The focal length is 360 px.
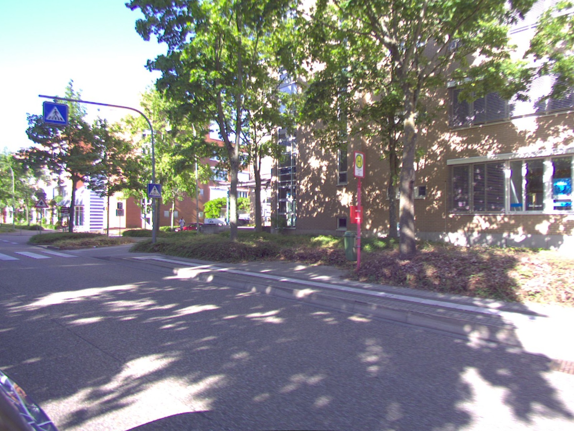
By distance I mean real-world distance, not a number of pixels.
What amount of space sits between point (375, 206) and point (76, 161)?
19135 millimetres

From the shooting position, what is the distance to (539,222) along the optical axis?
47.8ft

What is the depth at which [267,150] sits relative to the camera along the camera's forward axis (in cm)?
2263

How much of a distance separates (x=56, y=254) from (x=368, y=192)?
1532 centimetres

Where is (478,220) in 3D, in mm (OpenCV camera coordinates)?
(8840, 239, 16214)

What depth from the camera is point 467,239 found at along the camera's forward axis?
16489 mm

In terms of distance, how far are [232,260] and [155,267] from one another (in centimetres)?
234

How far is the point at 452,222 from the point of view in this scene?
669 inches

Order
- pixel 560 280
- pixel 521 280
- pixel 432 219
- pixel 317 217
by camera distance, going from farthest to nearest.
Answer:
pixel 317 217
pixel 432 219
pixel 521 280
pixel 560 280

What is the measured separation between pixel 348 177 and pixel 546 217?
31.7 ft

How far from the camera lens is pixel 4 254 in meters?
15.2

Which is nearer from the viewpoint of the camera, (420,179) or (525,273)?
(525,273)

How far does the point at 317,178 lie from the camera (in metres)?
22.2

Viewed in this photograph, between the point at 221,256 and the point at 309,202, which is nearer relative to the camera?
the point at 221,256

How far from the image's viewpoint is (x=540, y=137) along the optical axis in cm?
1460

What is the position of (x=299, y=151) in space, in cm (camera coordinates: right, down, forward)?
(82, -402, 2328)

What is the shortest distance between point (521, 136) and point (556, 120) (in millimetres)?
1319

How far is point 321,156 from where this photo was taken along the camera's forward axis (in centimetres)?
2200

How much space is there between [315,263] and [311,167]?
1266 centimetres

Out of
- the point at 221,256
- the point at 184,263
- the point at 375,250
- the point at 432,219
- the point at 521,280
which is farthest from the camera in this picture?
the point at 432,219

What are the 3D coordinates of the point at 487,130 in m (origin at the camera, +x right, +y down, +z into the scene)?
(9.14, -3.79, 16.04)

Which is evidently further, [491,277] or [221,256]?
[221,256]

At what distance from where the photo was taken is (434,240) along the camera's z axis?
17.6 meters
